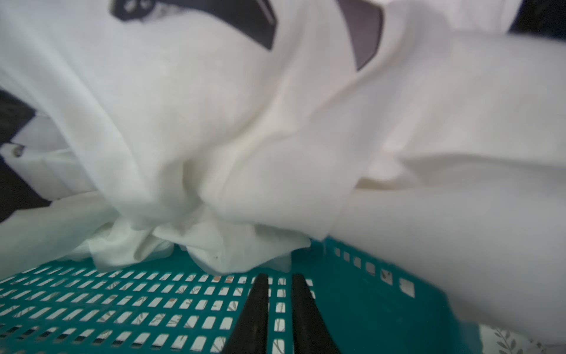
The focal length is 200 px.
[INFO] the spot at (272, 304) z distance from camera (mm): 153
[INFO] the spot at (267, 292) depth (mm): 80
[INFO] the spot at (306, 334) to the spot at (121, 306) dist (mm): 159
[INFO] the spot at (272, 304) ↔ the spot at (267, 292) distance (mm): 89
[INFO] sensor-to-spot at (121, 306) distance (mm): 146
